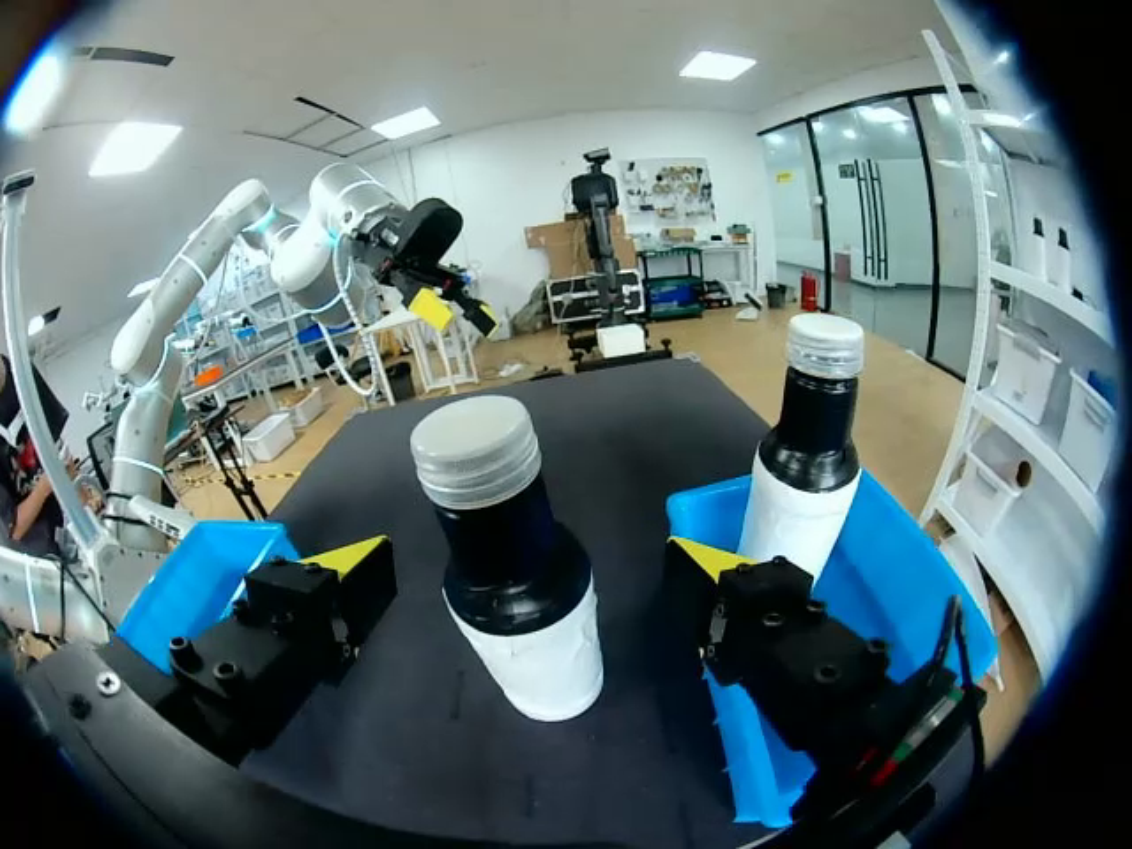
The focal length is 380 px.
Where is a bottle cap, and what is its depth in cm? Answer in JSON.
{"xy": [478, 458], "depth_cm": 10.3}
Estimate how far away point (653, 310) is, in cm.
365.6
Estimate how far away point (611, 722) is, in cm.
16.5
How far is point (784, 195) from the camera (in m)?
3.267
